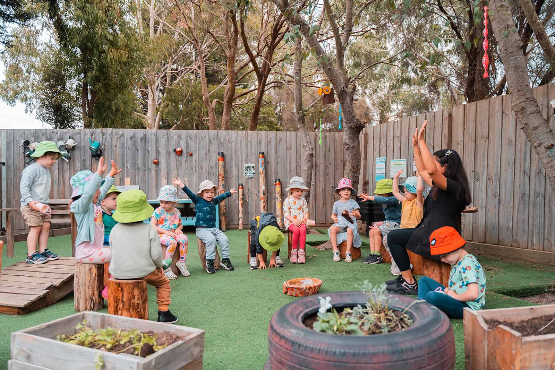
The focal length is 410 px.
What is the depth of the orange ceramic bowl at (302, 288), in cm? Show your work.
Opposite edges: (282, 286), (321, 286)
Actual span: about 38.9 cm
Span in the image = 321 - 282 = 39 px
Distance = focal length * actual span / span in the image = 410 * 38.9 / 39 = 408.9 cm
